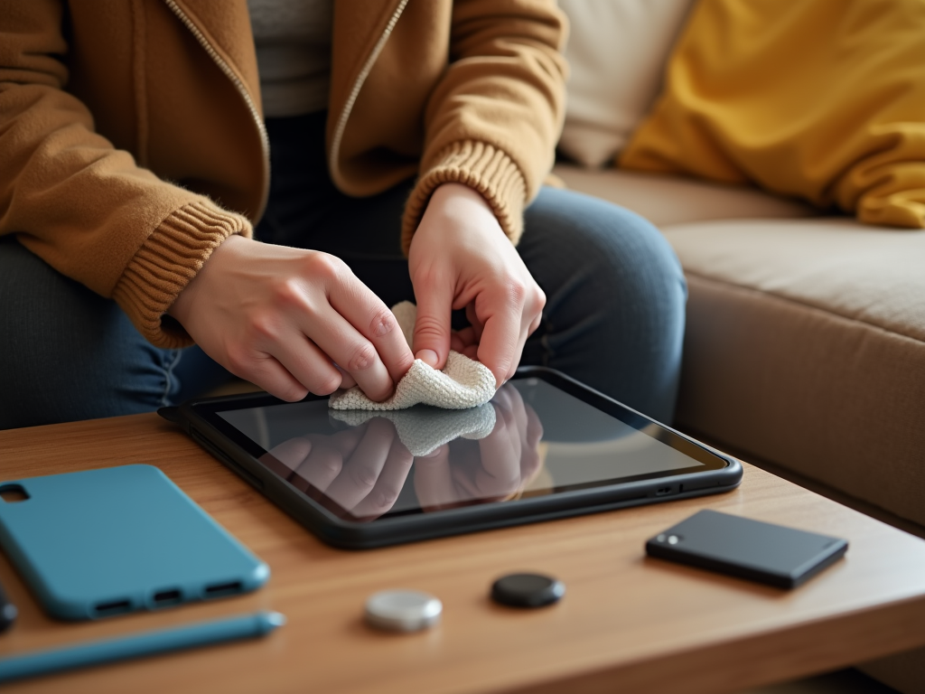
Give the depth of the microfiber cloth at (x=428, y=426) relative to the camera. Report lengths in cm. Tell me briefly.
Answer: The distance from the camera to the microfiber cloth at (x=428, y=426) is 83.0 centimeters.
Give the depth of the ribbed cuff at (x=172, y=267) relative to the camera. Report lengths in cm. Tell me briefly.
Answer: The distance from the camera to the ribbed cuff at (x=172, y=267) is 86.5 centimeters.
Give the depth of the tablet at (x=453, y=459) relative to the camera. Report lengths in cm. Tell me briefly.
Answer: The distance from the camera to the tablet at (x=453, y=459) is 77.8 centimeters.
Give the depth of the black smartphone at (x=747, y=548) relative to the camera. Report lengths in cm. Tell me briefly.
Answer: The distance from the camera to the black smartphone at (x=747, y=548) is 68.8 centimeters.
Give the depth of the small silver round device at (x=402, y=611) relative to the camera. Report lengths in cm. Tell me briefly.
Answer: The distance from the camera to the small silver round device at (x=402, y=611) is 62.6 centimeters.
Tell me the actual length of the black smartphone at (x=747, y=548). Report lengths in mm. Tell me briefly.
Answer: Taking its longest dimension, the black smartphone at (x=747, y=548) measures about 92 millimeters.
